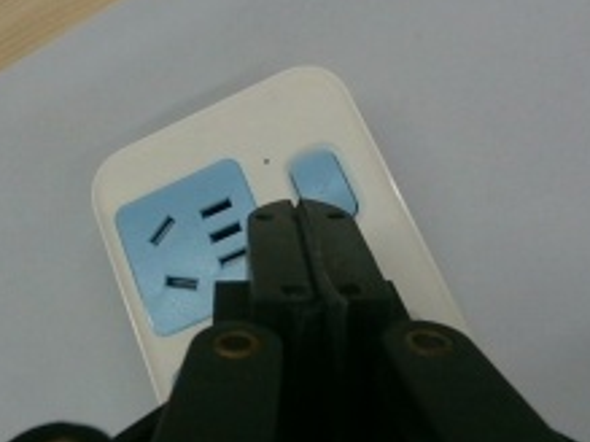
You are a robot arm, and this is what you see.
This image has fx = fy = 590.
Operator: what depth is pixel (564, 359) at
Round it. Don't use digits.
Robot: fifteen centimetres
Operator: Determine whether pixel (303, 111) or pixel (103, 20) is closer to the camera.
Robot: pixel (303, 111)
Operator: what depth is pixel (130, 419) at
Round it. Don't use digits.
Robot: sixteen centimetres
